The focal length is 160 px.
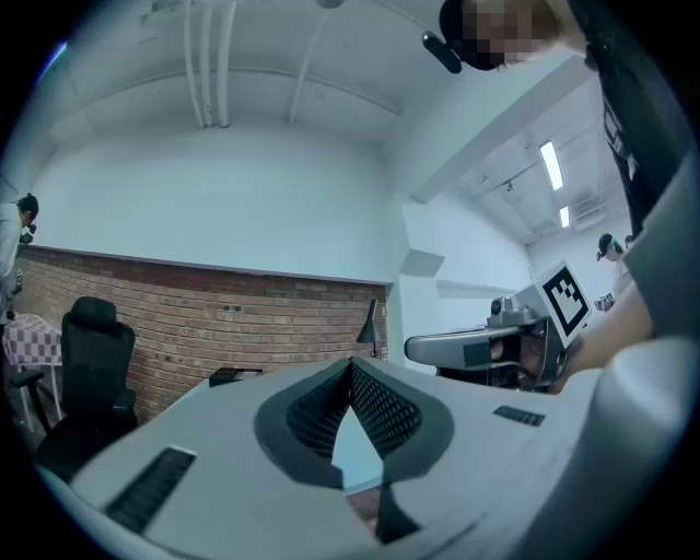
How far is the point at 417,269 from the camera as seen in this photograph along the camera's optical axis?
1.206 metres

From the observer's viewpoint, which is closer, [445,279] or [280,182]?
[280,182]

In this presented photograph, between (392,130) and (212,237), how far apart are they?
6.722 feet

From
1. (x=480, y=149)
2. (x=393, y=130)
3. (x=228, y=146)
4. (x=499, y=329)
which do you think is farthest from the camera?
(x=393, y=130)

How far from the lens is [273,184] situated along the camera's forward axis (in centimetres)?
103.8

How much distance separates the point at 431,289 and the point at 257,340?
130.8 centimetres

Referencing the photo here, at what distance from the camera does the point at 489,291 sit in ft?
6.282

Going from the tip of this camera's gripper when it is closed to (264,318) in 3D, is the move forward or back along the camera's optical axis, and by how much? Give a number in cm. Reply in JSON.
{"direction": "forward", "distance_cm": 82.3}

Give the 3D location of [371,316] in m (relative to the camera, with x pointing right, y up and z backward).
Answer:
(0.120, -0.228, -0.934)

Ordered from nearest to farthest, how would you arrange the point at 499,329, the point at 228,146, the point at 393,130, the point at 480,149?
1. the point at 499,329
2. the point at 480,149
3. the point at 228,146
4. the point at 393,130

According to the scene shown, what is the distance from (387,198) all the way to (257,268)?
1.270 metres

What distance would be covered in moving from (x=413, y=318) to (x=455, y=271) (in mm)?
879

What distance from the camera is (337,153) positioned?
137.7cm

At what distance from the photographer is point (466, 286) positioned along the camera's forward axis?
5.455 feet

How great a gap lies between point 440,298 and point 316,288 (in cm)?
117.3

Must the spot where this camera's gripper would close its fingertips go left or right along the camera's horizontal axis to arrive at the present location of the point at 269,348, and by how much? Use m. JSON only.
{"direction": "left", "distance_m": 0.497}

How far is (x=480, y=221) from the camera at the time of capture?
7.388ft

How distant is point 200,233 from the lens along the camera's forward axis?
2.517ft

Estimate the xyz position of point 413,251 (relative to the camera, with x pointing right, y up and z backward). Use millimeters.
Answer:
(438, 181, -1089)

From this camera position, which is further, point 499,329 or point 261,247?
point 261,247

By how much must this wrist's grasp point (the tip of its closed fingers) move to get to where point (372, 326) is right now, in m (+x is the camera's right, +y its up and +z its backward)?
(0.114, -0.222, -0.784)

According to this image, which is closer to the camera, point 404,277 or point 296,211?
point 296,211

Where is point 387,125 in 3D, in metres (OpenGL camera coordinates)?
(0.414, 1.692, -1.424)

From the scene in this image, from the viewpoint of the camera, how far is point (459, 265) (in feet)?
5.416

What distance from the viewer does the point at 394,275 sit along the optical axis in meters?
1.208

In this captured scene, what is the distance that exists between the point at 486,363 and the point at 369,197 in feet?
4.855

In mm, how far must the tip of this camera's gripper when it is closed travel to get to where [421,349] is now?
65
